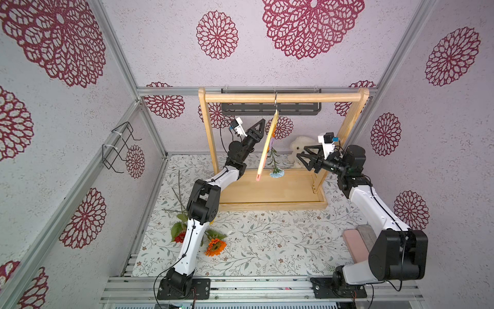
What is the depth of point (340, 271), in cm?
67.4
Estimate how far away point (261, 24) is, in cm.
75.0
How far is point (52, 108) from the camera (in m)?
0.550
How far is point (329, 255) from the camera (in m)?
0.845
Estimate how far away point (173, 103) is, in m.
1.016
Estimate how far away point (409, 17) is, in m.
0.740
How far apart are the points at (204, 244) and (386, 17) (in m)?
1.189
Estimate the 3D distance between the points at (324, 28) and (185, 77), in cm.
62.8
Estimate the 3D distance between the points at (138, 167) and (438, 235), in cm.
131.8
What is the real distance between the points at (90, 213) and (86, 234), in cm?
7.1
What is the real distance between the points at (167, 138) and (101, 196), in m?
0.536
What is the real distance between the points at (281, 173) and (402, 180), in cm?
52.2
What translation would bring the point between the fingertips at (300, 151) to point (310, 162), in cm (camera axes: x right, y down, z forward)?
2.4, 5.0, -5.7
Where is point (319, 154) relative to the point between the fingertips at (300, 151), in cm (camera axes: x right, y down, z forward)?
5.2, 1.9, -6.6
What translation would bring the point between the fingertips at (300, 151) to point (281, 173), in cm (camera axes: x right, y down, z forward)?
-4.3, 9.4, 17.9
